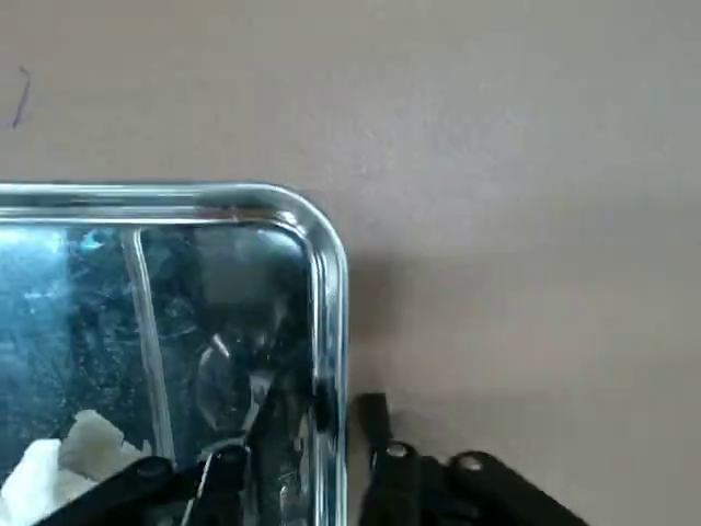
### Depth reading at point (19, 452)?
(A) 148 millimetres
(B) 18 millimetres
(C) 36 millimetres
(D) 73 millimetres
A

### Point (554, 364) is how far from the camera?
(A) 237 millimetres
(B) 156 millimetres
B

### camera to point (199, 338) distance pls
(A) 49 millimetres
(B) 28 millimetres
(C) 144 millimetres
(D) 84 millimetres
C

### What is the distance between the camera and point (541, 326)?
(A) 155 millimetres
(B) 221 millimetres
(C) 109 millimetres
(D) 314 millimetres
A

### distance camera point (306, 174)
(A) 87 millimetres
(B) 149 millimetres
B

